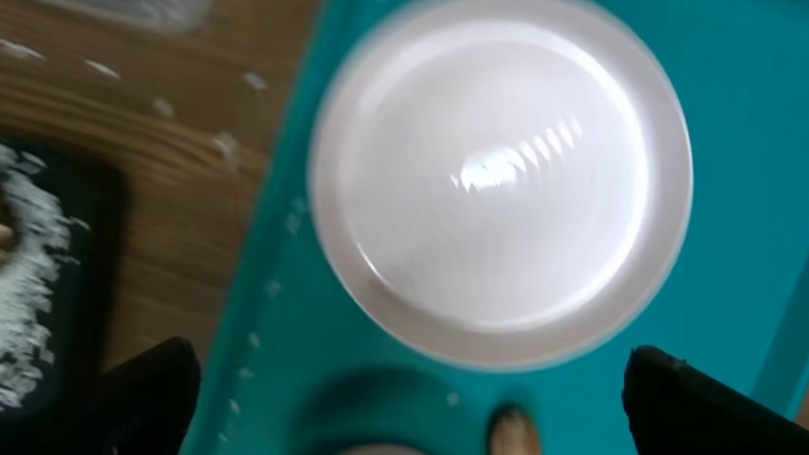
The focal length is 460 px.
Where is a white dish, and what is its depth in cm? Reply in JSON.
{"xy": [501, 171], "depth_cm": 24.5}
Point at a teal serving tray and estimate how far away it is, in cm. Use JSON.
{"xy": [746, 19], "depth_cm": 24.4}
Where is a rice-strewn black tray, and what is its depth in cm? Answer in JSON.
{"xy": [71, 177], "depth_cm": 24.3}
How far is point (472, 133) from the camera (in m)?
0.244
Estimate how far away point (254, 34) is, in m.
0.243
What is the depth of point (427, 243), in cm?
24.7
